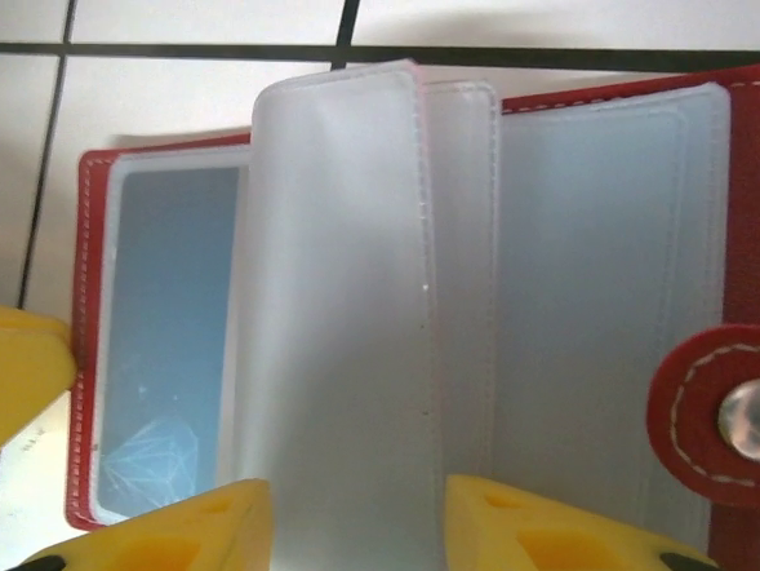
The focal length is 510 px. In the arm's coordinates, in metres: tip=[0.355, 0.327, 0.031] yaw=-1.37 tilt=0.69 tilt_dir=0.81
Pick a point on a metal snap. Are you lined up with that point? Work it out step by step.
Metal snap: pixel (743, 421)
Where the gripper would land if lowered straight down: (358, 503)
Offset right in the picture ≈ 0.056 m
Offset up in the picture ≈ 0.018 m
Picture right, in the arm's axes = (cos(yaw), sin(yaw)) = (cos(-1.37), sin(-1.37)) = (0.199, -0.980)
Picture up, in the arm's axes = (-sin(yaw), cos(yaw)) = (0.980, 0.199)
Move = offset right × picture right + offset up × picture up = 0.056 × (0.199, -0.980) + 0.018 × (0.980, 0.199) = (0.029, -0.051) m
Target = tip + move = (0.355, 0.327) + (0.029, -0.051) = (0.384, 0.276) m
Distance to move = √(0.029² + (-0.051)²) = 0.059 m
Lined up (within 0.02 m)? 0.059 ≥ 0.02, so no
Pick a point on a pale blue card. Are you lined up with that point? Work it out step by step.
Pale blue card: pixel (173, 350)
Where the gripper would land if lowered straight down: (358, 503)
Offset right in the picture ≈ -0.051 m
Offset up in the picture ≈ 0.029 m
Picture right, in the arm's axes = (cos(yaw), sin(yaw)) = (cos(-1.37), sin(-1.37)) = (0.199, -0.980)
Picture up, in the arm's axes = (-sin(yaw), cos(yaw)) = (0.980, 0.199)
Move = offset right × picture right + offset up × picture up = -0.051 × (0.199, -0.980) + 0.029 × (0.980, 0.199) = (0.018, 0.056) m
Target = tip + move = (0.355, 0.327) + (0.018, 0.056) = (0.373, 0.383) m
Distance to move = √(0.018² + 0.056²) = 0.059 m
Lined up (within 0.02 m)? 0.059 ≥ 0.02, so no
